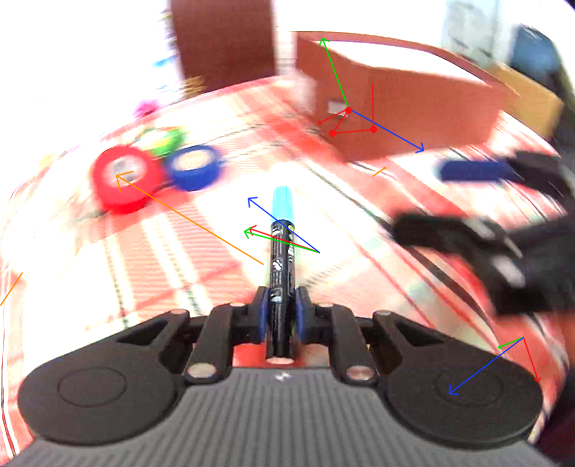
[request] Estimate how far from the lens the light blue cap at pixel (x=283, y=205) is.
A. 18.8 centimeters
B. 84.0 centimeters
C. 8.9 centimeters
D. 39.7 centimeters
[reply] A. 18.8 centimeters
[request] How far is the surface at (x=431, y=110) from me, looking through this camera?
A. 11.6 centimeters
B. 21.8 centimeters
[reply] B. 21.8 centimeters
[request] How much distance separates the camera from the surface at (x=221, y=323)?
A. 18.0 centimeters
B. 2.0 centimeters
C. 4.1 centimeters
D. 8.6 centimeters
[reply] D. 8.6 centimeters
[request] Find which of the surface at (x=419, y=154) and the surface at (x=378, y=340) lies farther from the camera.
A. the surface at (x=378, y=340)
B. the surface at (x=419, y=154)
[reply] B. the surface at (x=419, y=154)
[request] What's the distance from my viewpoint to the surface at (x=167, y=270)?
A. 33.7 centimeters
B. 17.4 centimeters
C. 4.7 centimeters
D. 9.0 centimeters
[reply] B. 17.4 centimeters
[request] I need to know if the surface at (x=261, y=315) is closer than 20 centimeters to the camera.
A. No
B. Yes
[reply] B. Yes
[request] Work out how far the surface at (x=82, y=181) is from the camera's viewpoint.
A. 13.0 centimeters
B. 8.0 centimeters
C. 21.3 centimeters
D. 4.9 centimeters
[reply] C. 21.3 centimeters
